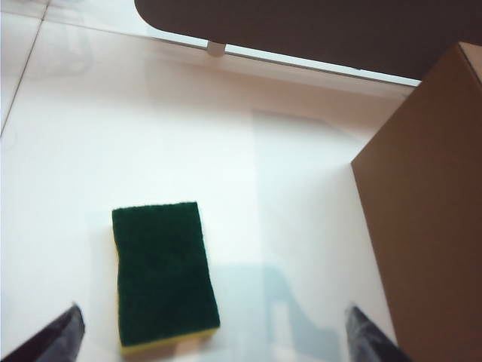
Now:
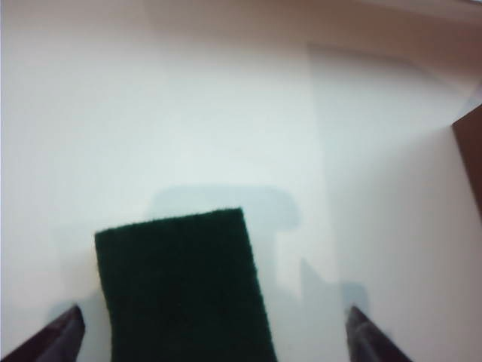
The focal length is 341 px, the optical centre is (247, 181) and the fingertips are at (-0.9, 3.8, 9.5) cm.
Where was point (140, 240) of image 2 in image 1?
[137, 215]
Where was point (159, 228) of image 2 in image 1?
[148, 210]
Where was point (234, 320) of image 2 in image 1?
[188, 261]
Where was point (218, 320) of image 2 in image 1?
[178, 261]
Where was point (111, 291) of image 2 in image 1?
[119, 242]
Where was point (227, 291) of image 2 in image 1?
[185, 245]
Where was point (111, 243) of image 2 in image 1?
[120, 216]
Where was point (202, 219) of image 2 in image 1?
[173, 207]
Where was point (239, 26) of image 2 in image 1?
[207, 97]
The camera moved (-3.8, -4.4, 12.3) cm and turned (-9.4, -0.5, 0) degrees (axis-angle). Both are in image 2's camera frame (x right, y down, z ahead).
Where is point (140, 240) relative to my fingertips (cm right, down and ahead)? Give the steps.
Match in image 1: (137, 215)
Lens distortion: small
Corrected for the turn = (137, 215) rotated by (9.4, 0.5, 0) degrees = (141, 159)
Disparity in y = 159 - 240 = -81 px
Pixels from centre = 159 - 181 = -22 px
Depth = (focal length * move down - pixels from centre * move ahead) / disparity = (341 * (-4.4) - (-22) * 12.3) / (-81) = (-1500.4 - (-270.6)) / (-81) = -1229.8 / (-81) = 15.2 cm
Right of the camera = (x - centre x) * depth / focal length = (140 - 247) * 15.2 / 341 = -4.8 cm
Down from the camera = (y - centre y) * depth / focal length = (240 - 181) * 15.2 / 341 = 2.6 cm
From the fingertips = (right, down, depth) - fingertips = (-4.8, 2.6, 15.2) - (-0.9, 3.8, 9.5) = (-3.9, -1.2, 5.7) cm
Between the fingers? no
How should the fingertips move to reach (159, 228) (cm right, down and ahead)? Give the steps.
Match in image 1: (148, 210)
Lens distortion: small
Corrected for the turn = (148, 210) rotated by (9.4, 0.5, 0) degrees = (151, 154)
Disparity in y = 154 - 228 = -74 px
Pixels from centre = 154 - 181 = -27 px
Depth = (focal length * move down - pixels from centre * move ahead) / disparity = (341 * (-4.4) - (-27) * 12.3) / (-74) = (-1500.4 - (-332.1)) / (-74) = -1168.3 / (-74) = 15.8 cm
Right of the camera = (x - centre x) * depth / focal length = (159 - 247) * 15.8 / 341 = -4.1 cm
Down from the camera = (y - centre y) * depth / focal length = (228 - 181) * 15.8 / 341 = 2.2 cm
From the fingertips = (right, down, depth) - fingertips = (-4.1, 2.2, 15.8) - (-0.9, 3.8, 9.5) = (-3.2, -1.6, 6.3) cm
Between the fingers? no
